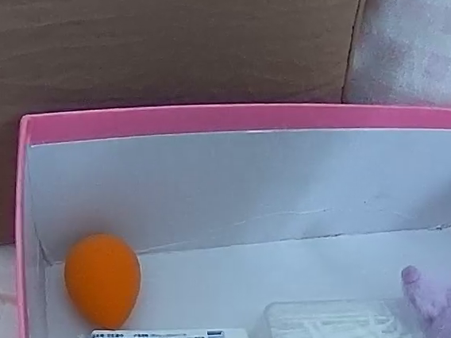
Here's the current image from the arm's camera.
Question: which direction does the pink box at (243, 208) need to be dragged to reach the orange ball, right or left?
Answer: left

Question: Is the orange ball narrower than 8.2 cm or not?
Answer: Yes.

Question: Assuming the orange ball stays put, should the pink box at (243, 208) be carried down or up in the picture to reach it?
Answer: down

